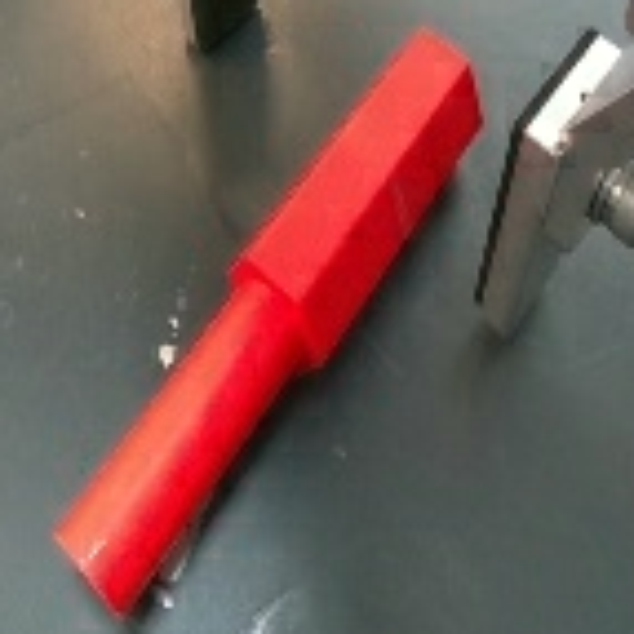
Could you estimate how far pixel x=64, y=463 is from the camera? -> Pixel x=64, y=463 sits 126 mm from the camera.
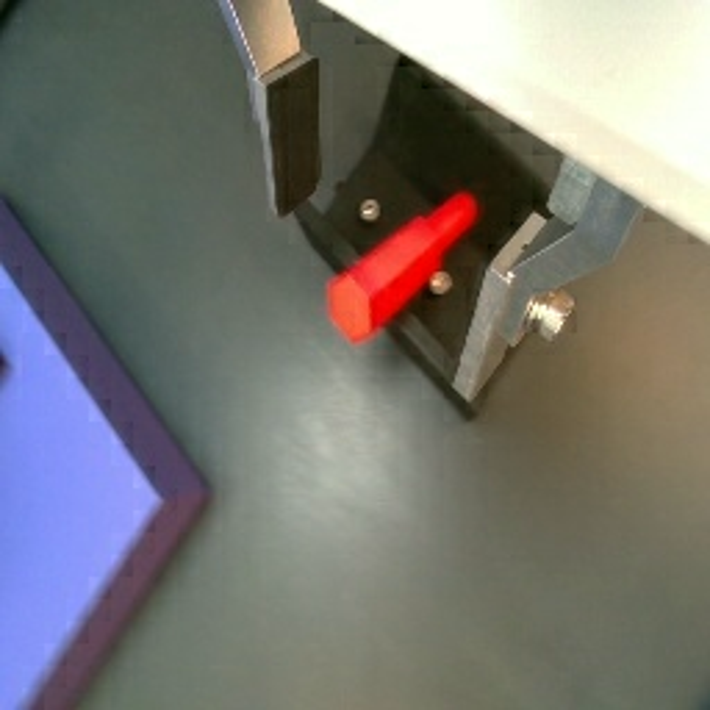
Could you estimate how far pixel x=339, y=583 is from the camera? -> Pixel x=339, y=583 sits 234 mm from the camera.
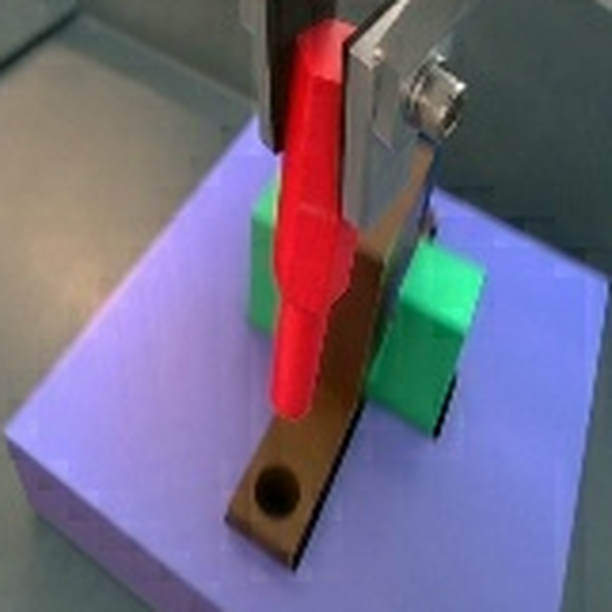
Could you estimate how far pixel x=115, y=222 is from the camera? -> Pixel x=115, y=222 sits 401 mm from the camera.
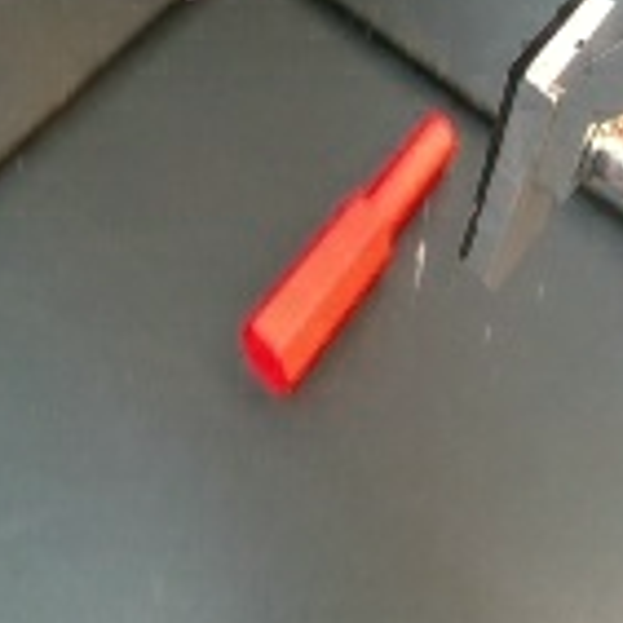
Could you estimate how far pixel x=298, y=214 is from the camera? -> Pixel x=298, y=214 sits 260 mm from the camera.
